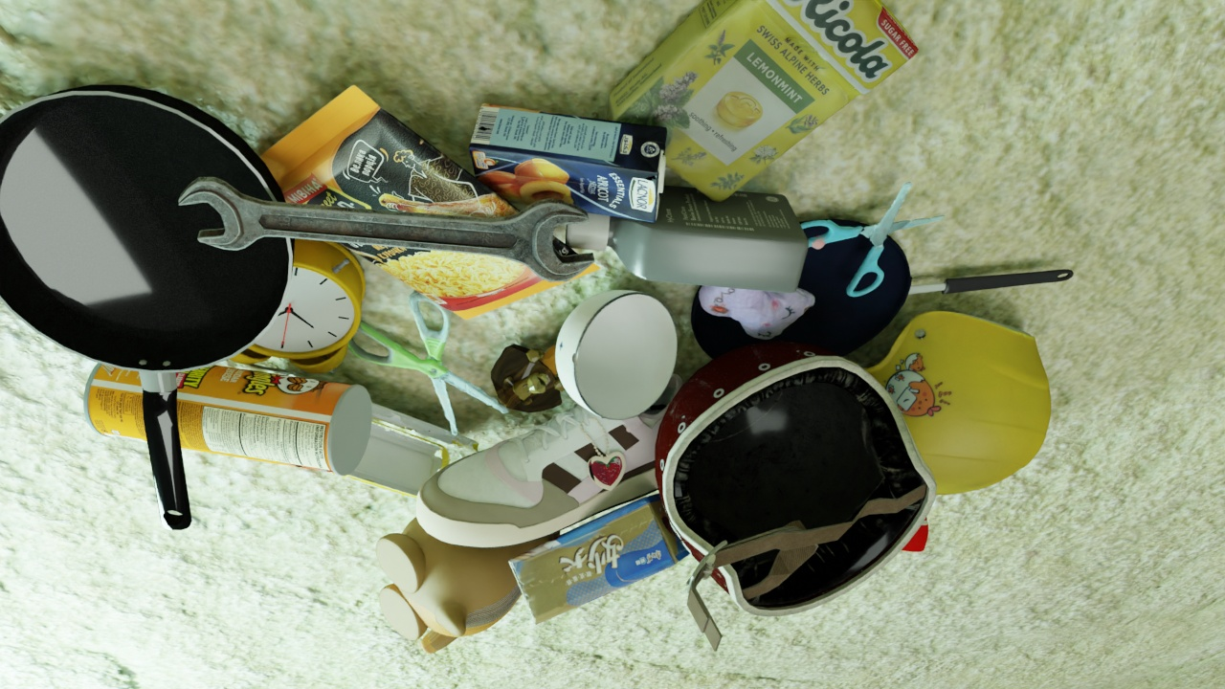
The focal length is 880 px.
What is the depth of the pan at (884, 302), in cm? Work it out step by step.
Opposite edges: (700, 288), (1062, 280)
Actual size across the line of sight ≈ 33.2 cm
Size in pixels = √((1062 - 700)² + (288 - 280)²) = 362 px
Distance = focal length × actual size / size in pixels = 880 × 33.2 / 362 = 80.7 cm
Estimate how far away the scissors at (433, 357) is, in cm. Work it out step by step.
Opposite edges: (349, 343), (507, 411)
Actual size across the line of sight ≈ 15.6 cm
Size in pixels = √((507 - 349)² + (411 - 343)²) = 172 px
Distance = focal length × actual size / size in pixels = 880 × 15.6 / 172 = 79.8 cm
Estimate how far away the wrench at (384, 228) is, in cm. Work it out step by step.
Opposite edges: (200, 231), (593, 257)
Actual size across the line of sight ≈ 26.6 cm
Size in pixels = √((593 - 200)² + (257 - 231)²) = 394 px
Distance = focal length × actual size / size in pixels = 880 × 26.6 / 394 = 59.4 cm
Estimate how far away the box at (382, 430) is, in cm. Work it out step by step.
Opposite edges: (307, 391), (451, 462)
Actual size across the line of sight ≈ 15.2 cm
Size in pixels = √((451 - 307)² + (462 - 391)²) = 161 px
Distance = focal length × actual size / size in pixels = 880 × 15.2 / 161 = 83.1 cm
